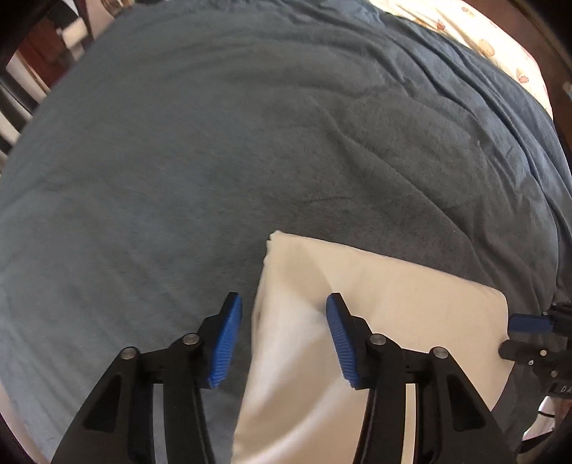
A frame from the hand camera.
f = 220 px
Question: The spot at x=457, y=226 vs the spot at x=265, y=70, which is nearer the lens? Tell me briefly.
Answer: That's the spot at x=457, y=226.

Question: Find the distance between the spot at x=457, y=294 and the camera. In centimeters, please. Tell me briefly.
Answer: It's roughly 12.4 cm from the lens.

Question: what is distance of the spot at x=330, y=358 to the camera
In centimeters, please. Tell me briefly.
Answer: Close to 11.3 cm.

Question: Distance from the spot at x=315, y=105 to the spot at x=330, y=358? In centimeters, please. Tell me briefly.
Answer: Somewhere around 21.7 cm.

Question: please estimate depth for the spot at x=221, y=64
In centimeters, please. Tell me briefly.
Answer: Approximately 21.3 cm.

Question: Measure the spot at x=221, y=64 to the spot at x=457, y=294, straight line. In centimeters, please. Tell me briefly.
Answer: About 36.3 cm, straight-line.

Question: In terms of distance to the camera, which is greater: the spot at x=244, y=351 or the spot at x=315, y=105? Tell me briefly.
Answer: The spot at x=315, y=105.

